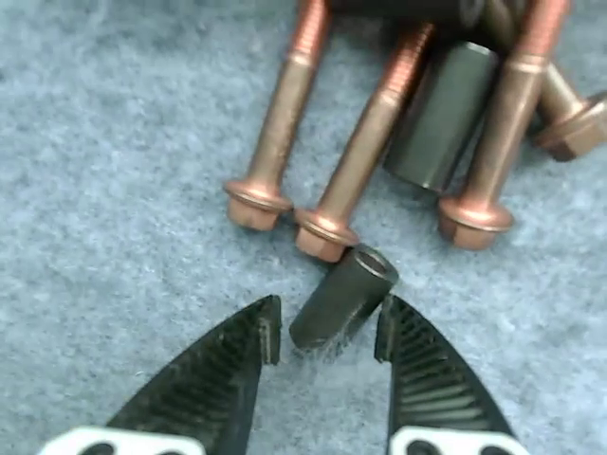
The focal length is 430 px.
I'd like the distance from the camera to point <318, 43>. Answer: ~4.3 inches
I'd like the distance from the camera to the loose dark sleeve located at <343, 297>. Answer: ~4.5 inches
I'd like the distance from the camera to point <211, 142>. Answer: ~4.9 inches
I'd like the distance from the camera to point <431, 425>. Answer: ~3.1 inches
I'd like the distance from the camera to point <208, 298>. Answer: ~5.5 inches
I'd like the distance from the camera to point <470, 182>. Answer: ~4.2 inches
